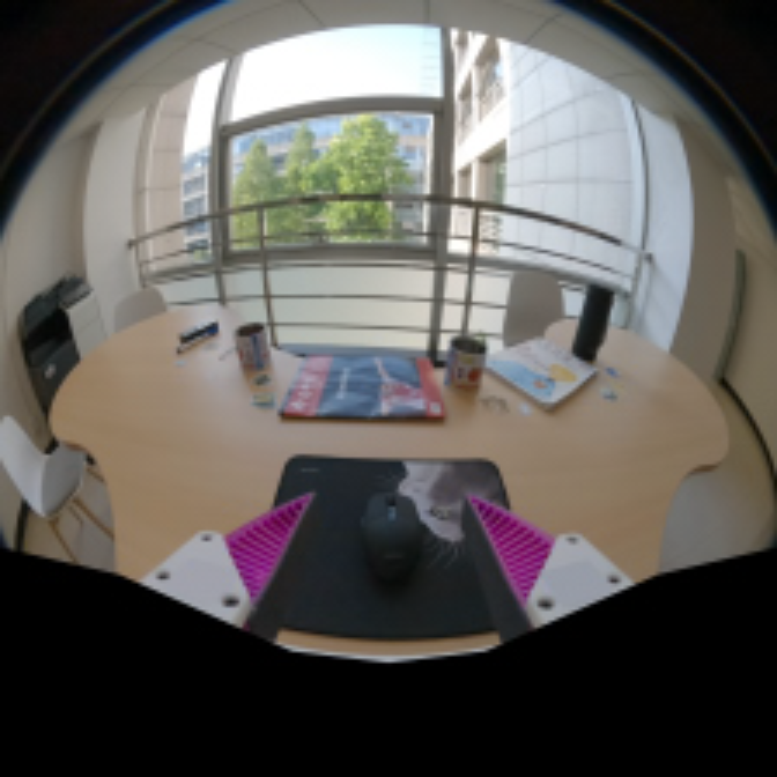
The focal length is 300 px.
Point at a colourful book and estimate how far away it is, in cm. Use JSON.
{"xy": [320, 386], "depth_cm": 56.3}
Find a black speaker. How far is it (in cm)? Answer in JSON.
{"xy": [591, 327], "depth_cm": 65.8}
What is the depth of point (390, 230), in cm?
166.4
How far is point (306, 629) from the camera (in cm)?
21.7
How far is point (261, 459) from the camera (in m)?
0.411
